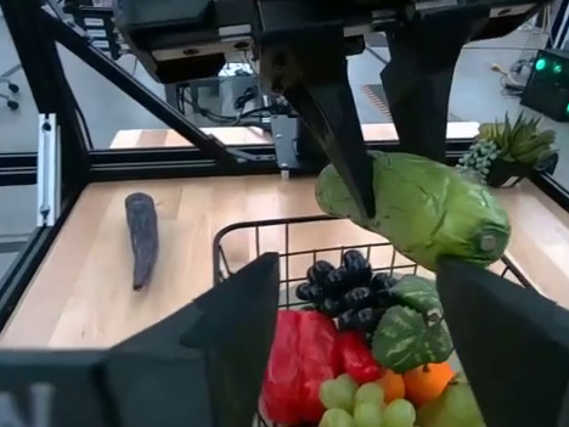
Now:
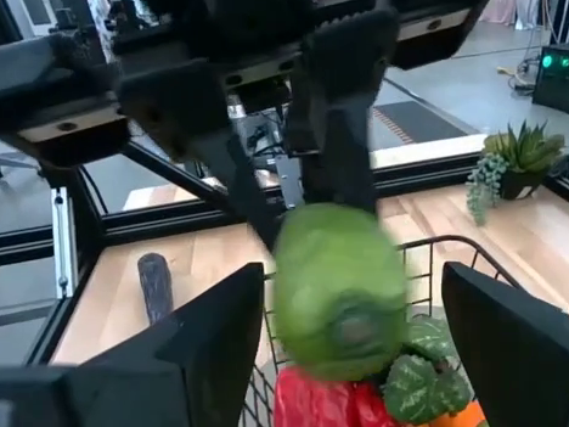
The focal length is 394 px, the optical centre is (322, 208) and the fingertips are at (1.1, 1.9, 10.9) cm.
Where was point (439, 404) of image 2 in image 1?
[423, 353]
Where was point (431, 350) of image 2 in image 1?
[422, 304]
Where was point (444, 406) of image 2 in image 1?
[426, 356]
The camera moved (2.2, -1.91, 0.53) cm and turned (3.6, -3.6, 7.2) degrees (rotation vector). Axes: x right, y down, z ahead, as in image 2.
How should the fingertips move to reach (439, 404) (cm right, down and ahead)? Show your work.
Match in image 1: (423, 353)
Lens distortion: small
Corrected for the turn = (423, 353) rotated by (-3.6, 3.6, -7.2) degrees = (473, 369)
Parallax in y = 369 − 404 = -35 px
Pixels from centre = 369 − 208 = 161 px
Depth = (focal length × move down − pixels from centre × move ahead) / parallax = (394 × (-1.91) − 161 × 0.53) / (-35) = (-752.54 − 85.33) / (-35) = -837.87 / (-35) = 23.9 cm
Right of the camera ≈ 7.2 cm
Down from the camera ≈ 12.0 cm
Offset = (right, down, depth) − fingertips = (7.2, 12.0, 23.9) − (1.1, 1.9, 10.9) = (6.1, 10.1, 13.0) cm
Between the fingers? no
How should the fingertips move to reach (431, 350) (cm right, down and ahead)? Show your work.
Match in image 1: (422, 304)
Lens distortion: small
Corrected for the turn = (422, 304) rotated by (-3.6, 3.6, -7.2) degrees = (464, 317)
Parallax in x = 464 − 431 = 33 px
Pixels from centre = 464 − 322 = 142 px
Depth = (focal length × move right − pixels from centre × move ahead) / parallax = (394 × 2.2 − 142 × 0.53) / 33 = (866.8 − 75.26) / 33 = 791.54 / 33 = 24.0 cm
Right of the camera = (x − centre x) × depth / focal length = (431 − 322) × 24.0 / 394 = 6.6 cm
Down from the camera = (y − centre y) × depth / focal length = (350 − 208) × 24.0 / 394 = 8.6 cm
Offset = (right, down, depth) − fingertips = (6.6, 8.6, 24.0) − (1.1, 1.9, 10.9) = (5.5, 6.7, 13.1) cm
Between the fingers? no
